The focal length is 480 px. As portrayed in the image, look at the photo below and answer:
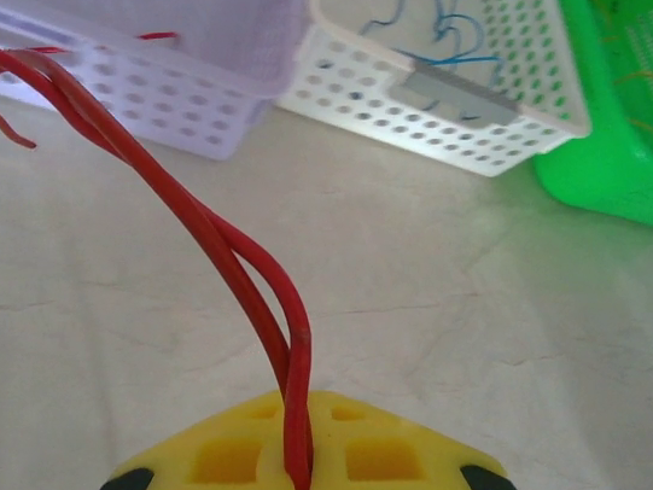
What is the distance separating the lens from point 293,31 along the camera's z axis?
9.27 inches

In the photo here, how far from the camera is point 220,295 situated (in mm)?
254

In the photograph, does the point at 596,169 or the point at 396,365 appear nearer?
the point at 396,365

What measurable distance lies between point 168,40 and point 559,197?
12.92 inches

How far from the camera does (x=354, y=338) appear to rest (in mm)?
280

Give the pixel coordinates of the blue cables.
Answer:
(441, 36)

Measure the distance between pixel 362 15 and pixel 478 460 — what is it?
394 millimetres

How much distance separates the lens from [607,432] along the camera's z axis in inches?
13.43

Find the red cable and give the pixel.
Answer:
[223,248]

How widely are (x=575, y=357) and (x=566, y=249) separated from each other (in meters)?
0.091

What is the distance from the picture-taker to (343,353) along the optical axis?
10.76 inches

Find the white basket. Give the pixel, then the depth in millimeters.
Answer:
(441, 115), 310 millimeters

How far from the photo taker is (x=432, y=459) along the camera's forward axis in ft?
0.217

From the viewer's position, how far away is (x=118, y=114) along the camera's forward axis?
24.3 cm

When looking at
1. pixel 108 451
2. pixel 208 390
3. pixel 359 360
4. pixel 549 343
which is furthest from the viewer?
pixel 549 343

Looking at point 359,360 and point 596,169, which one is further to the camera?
point 596,169

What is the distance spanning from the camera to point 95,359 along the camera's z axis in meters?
0.215

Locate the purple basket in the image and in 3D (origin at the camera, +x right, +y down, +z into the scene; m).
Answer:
(151, 85), at (-0.083, -0.076, 0.219)

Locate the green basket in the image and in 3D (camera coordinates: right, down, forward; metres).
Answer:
(622, 175), at (0.209, -0.049, 0.344)

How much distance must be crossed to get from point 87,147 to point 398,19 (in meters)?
0.289

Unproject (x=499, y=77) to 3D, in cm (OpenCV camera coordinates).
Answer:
(14.8, -14.4, 41.2)

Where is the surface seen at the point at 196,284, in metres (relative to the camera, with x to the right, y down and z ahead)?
(-0.070, 0.021, 0.250)
